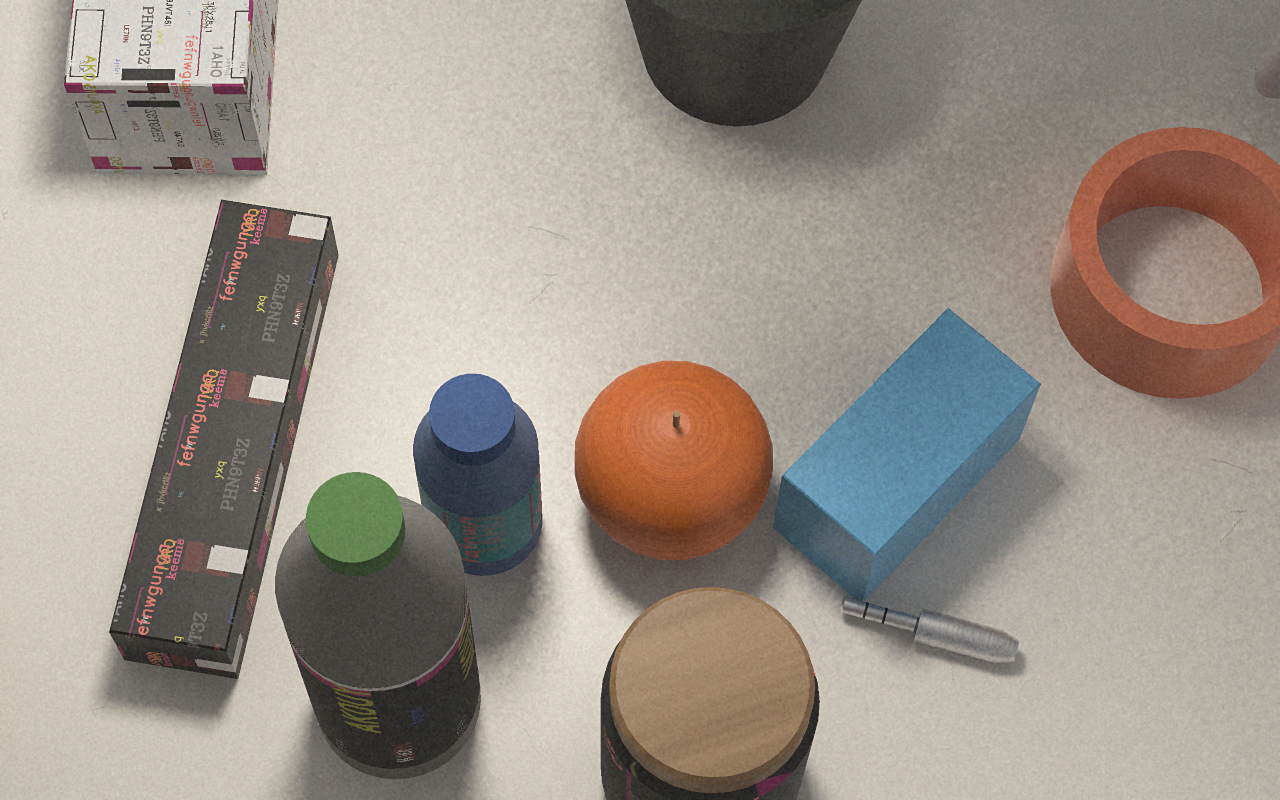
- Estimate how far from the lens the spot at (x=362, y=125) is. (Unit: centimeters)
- Roughly 108.8 cm
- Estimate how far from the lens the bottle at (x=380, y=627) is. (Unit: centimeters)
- Roughly 84.1 cm
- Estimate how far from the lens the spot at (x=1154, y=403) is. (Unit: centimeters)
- Roughly 104.3 cm
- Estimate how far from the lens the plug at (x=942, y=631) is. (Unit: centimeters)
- Roughly 99.1 cm
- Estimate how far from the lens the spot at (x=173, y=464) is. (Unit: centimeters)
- Roughly 98.9 cm
